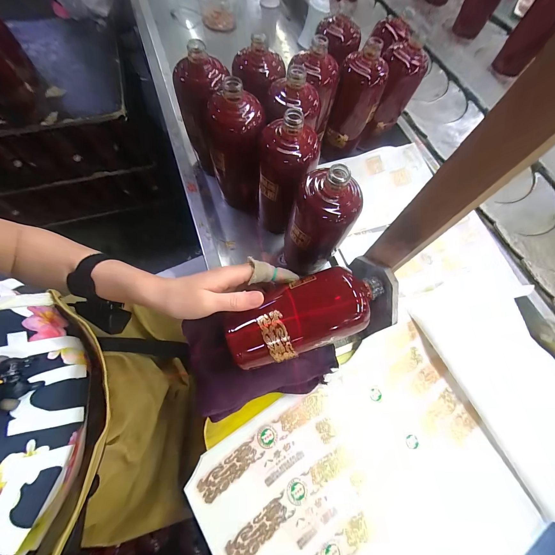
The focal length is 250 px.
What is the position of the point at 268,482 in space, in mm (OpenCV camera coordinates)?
(-10, 244, 302)

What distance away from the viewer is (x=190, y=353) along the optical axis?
34.4cm

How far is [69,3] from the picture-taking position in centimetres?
102.8

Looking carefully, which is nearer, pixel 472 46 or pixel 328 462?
pixel 328 462

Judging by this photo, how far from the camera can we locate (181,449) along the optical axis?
0.412 meters

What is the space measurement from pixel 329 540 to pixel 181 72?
62.0 centimetres

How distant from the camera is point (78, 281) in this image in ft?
1.016

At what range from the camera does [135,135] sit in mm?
927

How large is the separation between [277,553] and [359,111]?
25.80 inches

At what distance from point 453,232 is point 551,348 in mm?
227

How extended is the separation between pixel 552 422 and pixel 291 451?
389mm

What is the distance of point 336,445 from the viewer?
325 mm

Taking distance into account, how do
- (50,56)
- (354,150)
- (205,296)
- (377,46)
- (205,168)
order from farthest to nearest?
(50,56), (354,150), (205,168), (377,46), (205,296)

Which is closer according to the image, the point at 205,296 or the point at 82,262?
the point at 205,296

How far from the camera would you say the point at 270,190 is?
355mm

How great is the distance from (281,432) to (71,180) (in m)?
1.161

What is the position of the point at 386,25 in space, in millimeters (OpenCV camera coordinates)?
(202, -467, 470)

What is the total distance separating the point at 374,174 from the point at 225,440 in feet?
1.734

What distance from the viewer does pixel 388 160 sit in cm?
52.2

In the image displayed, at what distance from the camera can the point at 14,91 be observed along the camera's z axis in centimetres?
73.1

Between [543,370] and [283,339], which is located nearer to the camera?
[283,339]

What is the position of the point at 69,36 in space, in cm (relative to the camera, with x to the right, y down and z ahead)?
(-76.2, -88.3, 92.9)

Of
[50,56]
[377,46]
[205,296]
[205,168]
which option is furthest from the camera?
[50,56]
